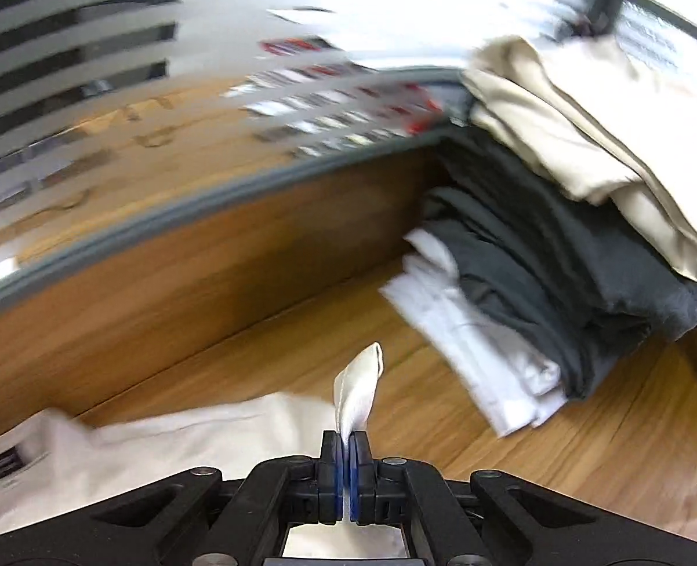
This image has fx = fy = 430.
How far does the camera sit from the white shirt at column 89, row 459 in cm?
25.6

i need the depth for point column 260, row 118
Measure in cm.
25.6

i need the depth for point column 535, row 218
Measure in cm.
29.1

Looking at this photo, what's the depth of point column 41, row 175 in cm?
18.3

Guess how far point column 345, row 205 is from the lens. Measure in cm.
34.5

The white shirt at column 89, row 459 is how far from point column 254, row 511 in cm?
26.5

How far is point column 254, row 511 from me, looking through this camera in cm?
7.1

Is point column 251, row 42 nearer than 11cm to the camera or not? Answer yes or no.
no

